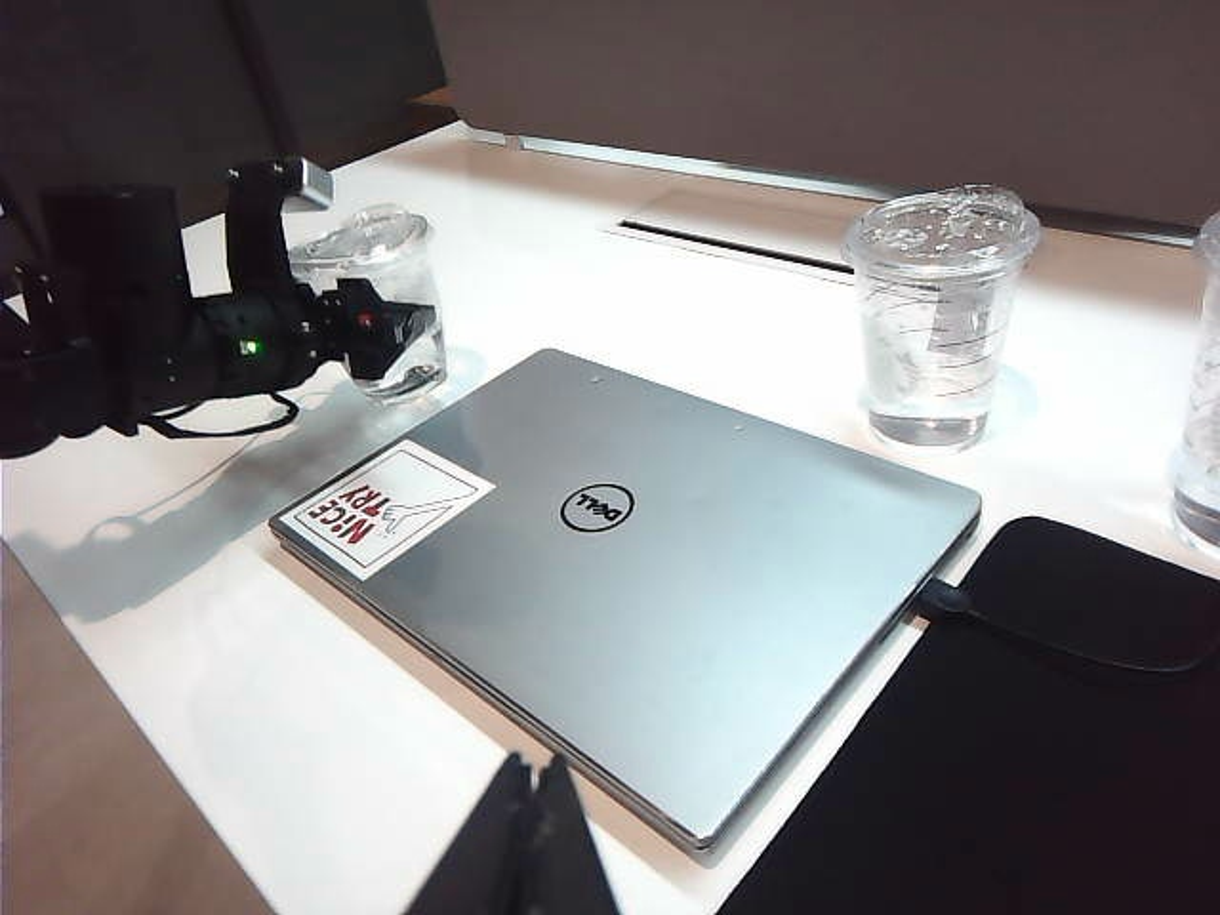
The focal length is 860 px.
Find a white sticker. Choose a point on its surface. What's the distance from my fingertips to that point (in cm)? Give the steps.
Where the fingertips would meet: at (539, 792), depth ~ 9.6 cm
White sticker: at (382, 513), depth ~ 49.0 cm
Forward = object depth - fingertip depth = 49.0 - 9.6 = 39.4 cm
Right of the fingertips ~ -12.6 cm
Down from the fingertips ~ -0.4 cm
Distance = sqrt(forward**2 + right**2 + down**2) = sqrt(39.4**2 + (-12.6)**2 + (-0.4)**2) = 41.4 cm
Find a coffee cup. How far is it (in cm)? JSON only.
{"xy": [405, 271], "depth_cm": 54.2}
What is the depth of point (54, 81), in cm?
188.4
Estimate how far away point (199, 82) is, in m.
2.120
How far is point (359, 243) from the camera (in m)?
0.544
